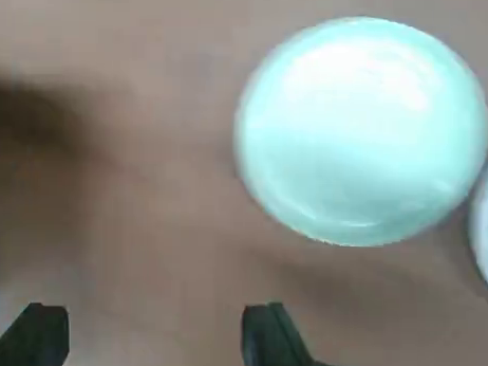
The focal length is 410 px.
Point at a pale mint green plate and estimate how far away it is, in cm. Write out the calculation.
Location: (362, 121)
Edge pixels: (361, 18), (361, 245)
Apparent size = 245 − 18 = 227 px
Physical size ≈ 18.8 cm
Depth = focal length × physical size / apparent size = 410 × 18.8 / 227 = 34.0 cm
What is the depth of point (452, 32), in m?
0.310
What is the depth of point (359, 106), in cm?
34.2
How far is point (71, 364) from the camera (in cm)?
51.9
